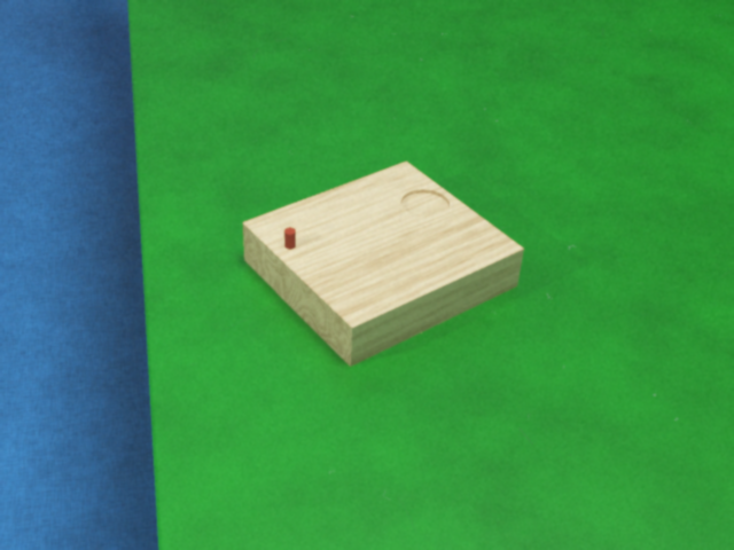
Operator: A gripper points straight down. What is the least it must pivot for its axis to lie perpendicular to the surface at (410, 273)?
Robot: About 0°
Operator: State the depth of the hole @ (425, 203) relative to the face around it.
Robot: About 0.3 centimetres
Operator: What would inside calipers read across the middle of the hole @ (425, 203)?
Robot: About 3.5 centimetres
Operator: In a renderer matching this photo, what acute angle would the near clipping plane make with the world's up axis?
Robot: About 39°
